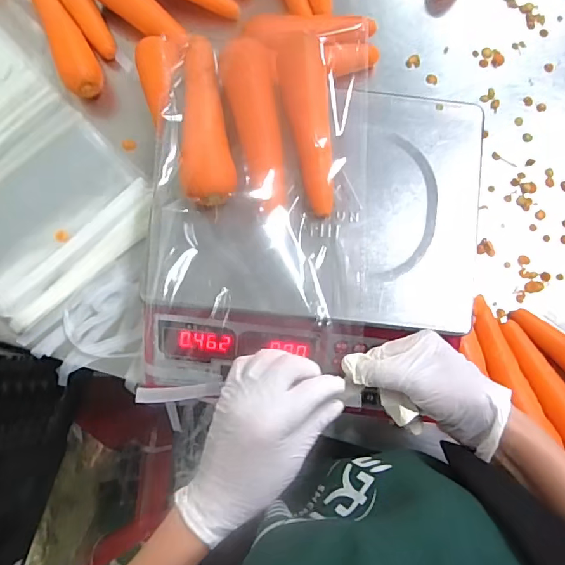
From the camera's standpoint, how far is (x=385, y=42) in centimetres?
56.8

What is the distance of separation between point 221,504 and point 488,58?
573mm

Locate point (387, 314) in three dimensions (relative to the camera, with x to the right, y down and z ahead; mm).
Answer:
(95, 29, 408)

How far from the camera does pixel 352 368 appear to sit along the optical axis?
36.7 centimetres

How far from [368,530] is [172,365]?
28.2 cm

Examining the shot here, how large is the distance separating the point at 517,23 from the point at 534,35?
2.8 cm

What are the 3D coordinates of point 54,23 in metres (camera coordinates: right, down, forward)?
(-0.248, -0.286, 0.559)

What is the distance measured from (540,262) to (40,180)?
22.19 inches

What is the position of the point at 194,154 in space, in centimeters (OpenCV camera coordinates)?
(-7.1, -10.5, 40.0)

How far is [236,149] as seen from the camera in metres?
0.42

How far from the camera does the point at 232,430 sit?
317 millimetres

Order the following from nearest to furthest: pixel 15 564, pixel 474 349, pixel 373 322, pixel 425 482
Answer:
pixel 425 482 → pixel 373 322 → pixel 474 349 → pixel 15 564

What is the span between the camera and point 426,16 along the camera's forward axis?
57.5 cm

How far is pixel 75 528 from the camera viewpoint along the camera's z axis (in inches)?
30.02

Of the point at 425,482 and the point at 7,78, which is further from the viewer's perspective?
the point at 7,78

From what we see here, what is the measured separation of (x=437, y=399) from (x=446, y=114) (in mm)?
268

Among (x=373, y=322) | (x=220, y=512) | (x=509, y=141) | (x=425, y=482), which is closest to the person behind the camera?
(x=425, y=482)

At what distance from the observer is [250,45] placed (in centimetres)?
40.7

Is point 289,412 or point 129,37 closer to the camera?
point 289,412

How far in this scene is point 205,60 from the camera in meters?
0.43

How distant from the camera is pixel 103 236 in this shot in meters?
0.54

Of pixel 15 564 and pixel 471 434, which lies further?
pixel 15 564

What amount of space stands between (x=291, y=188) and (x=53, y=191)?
0.28 metres
